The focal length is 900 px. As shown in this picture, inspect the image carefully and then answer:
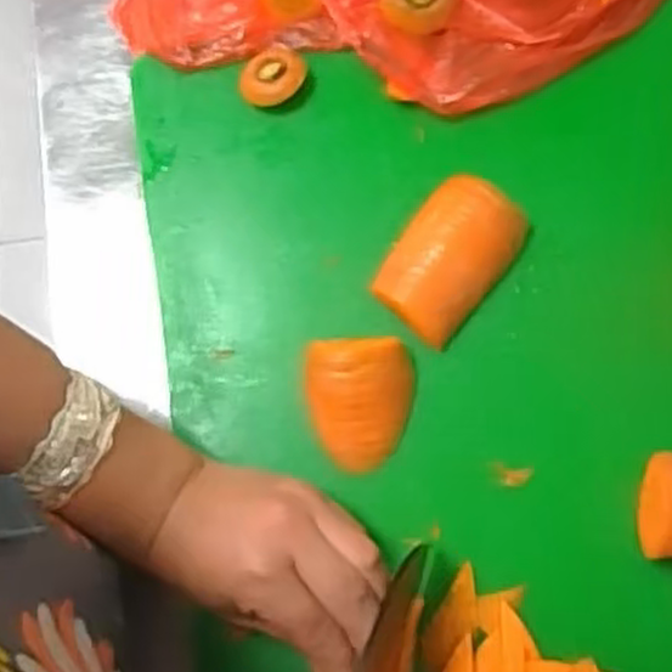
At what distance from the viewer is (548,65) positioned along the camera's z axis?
1.599ft

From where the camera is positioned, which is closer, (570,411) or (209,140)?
(570,411)

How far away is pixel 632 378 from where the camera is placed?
18.17 inches

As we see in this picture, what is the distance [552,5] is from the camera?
0.492m

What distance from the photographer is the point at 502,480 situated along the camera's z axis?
459 millimetres

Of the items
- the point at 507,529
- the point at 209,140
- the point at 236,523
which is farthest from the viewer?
the point at 209,140

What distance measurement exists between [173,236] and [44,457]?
162 millimetres

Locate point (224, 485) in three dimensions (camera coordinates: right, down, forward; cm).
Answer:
(-5.0, 6.7, 42.2)

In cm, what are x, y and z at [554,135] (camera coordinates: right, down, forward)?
(12.5, -11.4, 49.5)

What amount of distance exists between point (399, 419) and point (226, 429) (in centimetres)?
9.0

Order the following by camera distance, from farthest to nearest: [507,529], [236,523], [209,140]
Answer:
1. [209,140]
2. [507,529]
3. [236,523]

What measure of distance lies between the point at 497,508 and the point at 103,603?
189mm

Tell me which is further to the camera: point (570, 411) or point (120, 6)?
point (120, 6)

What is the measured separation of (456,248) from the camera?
17.96 inches

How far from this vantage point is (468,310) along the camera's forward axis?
465 mm

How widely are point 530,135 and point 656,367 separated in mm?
147

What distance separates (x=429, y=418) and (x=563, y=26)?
0.757 feet

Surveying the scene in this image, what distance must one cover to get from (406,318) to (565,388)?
0.297ft

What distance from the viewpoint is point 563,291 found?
0.477 m

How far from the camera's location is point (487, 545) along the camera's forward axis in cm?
45.0

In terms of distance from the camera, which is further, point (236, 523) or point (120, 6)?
point (120, 6)

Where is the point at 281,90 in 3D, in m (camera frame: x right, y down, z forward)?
(-0.031, -0.138, 0.495)

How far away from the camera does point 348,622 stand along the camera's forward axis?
39.9cm
